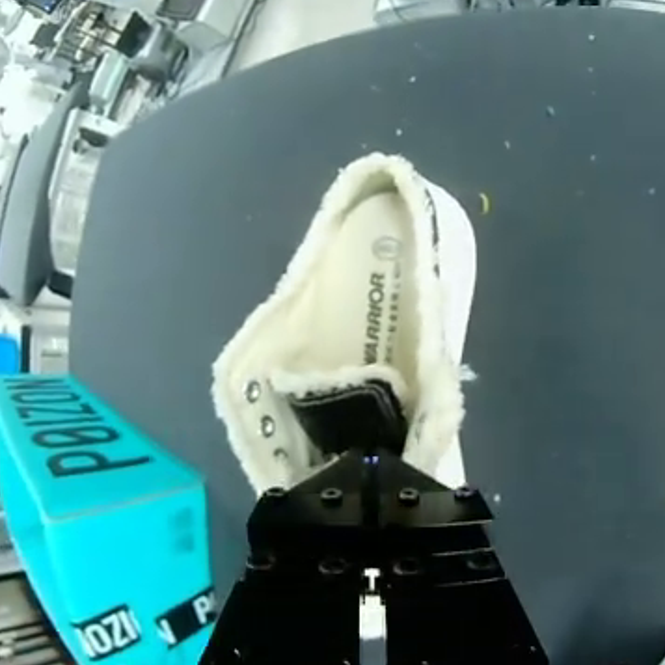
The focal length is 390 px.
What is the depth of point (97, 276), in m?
0.447
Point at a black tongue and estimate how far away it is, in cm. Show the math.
Position in the image: (360, 416)
Edges: (297, 417), (405, 417)
Size in pixels = 405 − 297 = 108 px
Physical size ≈ 3.9 cm
Distance = focal length × physical size / size in pixels = 390 × 3.9 / 108 = 14.1 cm
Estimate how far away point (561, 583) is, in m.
0.165
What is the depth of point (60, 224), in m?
2.135
